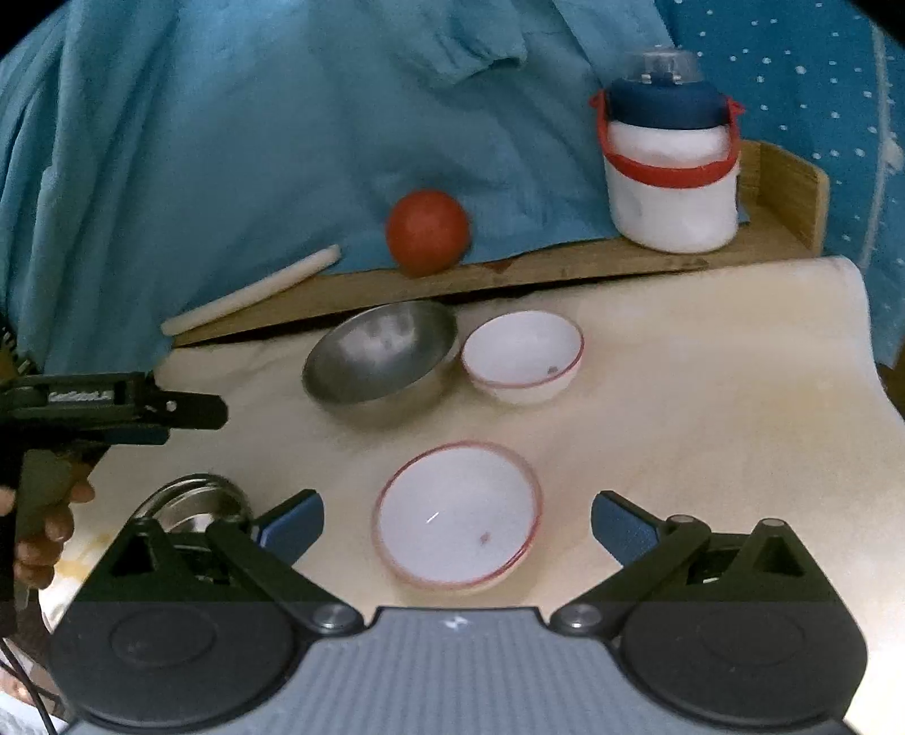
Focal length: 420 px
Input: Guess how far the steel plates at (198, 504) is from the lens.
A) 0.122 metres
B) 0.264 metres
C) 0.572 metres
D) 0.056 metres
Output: B
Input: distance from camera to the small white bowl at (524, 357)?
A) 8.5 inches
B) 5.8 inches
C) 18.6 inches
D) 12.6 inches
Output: D
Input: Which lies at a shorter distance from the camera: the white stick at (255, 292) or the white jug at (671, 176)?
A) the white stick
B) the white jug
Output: B
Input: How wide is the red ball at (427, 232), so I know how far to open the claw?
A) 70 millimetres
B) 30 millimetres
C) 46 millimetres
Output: A
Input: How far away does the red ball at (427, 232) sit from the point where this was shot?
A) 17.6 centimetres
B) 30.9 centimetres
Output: B
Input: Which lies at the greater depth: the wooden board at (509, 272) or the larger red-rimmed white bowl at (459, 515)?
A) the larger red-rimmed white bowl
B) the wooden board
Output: B
